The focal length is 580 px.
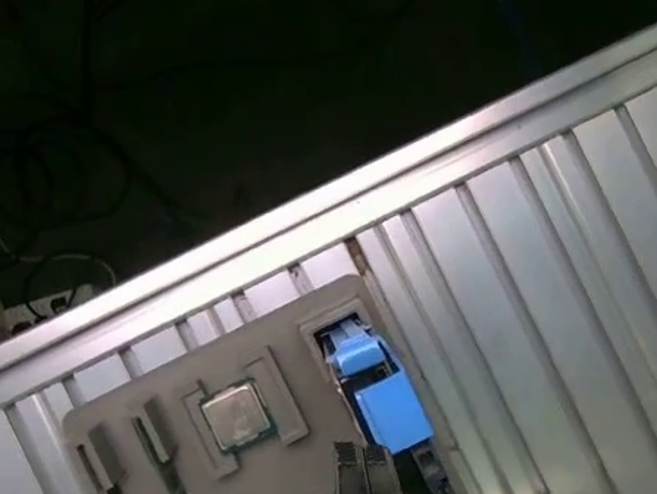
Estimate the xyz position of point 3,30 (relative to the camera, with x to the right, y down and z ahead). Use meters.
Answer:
(-0.674, -0.450, 1.192)

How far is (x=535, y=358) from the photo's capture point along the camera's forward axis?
375 mm

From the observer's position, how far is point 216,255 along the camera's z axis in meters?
0.369

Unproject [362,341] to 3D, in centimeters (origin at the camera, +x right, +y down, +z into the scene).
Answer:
(1.2, 3.5, 21.6)

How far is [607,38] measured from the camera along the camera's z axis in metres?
1.238

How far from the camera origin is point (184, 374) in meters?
0.358

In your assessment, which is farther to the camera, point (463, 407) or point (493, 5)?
point (493, 5)

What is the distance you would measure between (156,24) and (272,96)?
284 mm

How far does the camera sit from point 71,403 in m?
0.363

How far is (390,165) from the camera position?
374 mm

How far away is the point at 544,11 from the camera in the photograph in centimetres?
123.3

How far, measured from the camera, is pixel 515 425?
37.5 cm

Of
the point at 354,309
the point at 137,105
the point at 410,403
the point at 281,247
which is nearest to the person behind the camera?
the point at 410,403

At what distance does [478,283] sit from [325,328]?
108 millimetres

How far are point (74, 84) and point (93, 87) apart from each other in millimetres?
40

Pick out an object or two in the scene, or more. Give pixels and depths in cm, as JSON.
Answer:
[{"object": "fixture plate", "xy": [125, 430], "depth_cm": 35.5}, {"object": "processor chip", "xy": [237, 415], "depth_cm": 34.8}]

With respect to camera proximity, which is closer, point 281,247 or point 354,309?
point 354,309

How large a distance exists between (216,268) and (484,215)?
0.576 feet
